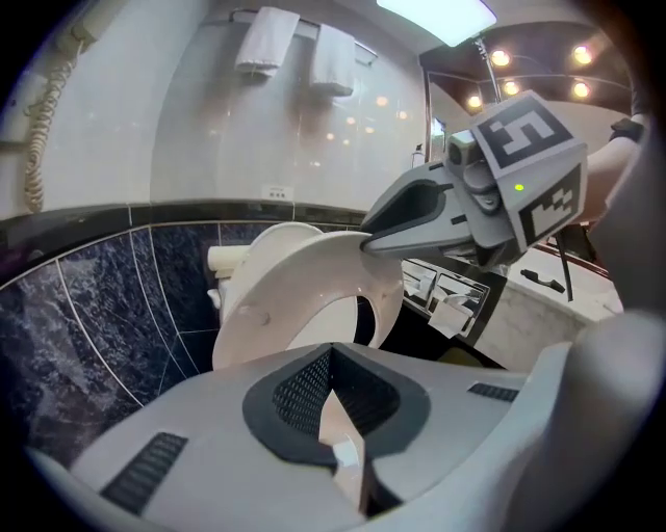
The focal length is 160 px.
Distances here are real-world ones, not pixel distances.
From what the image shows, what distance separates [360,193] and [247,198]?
42.7 cm

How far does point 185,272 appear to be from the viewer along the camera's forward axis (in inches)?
16.06

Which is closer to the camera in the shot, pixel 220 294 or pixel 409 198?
pixel 409 198

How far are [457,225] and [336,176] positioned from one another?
1.747 feet

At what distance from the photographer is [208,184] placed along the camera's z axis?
366mm

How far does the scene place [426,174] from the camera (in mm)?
130

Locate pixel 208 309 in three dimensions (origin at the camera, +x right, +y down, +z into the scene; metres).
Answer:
(-0.433, 0.162, 0.477)

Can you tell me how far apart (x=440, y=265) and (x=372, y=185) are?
0.422m

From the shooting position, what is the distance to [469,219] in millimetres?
92

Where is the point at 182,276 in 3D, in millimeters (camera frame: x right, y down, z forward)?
(-478, 41, 406)

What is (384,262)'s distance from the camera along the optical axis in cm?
17.9

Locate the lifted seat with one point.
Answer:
(297, 287)

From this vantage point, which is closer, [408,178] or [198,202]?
[408,178]

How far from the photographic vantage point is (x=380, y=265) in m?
0.180

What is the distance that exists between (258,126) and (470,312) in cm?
82.7

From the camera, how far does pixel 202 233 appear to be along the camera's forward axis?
15.81 inches

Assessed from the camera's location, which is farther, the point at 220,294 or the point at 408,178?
the point at 220,294

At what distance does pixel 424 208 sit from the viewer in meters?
0.152
